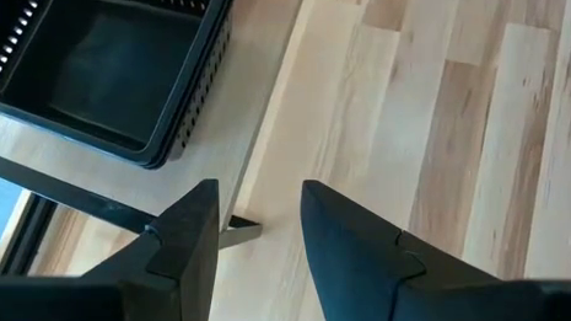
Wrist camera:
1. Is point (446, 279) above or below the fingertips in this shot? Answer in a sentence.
In the shot, point (446, 279) is below the fingertips.
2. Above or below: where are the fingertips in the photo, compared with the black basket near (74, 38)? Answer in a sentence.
In the photo, the fingertips are below the black basket near (74, 38).
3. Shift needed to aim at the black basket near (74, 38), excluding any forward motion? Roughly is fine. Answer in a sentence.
Relative to where the gripper currently aims, the black basket lies 11 cm left and 2 cm up.
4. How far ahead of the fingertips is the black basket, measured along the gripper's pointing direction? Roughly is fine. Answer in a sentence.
Ignoring sideways offset, the black basket is ahead of the fingertips along the approach axis by 17 cm.
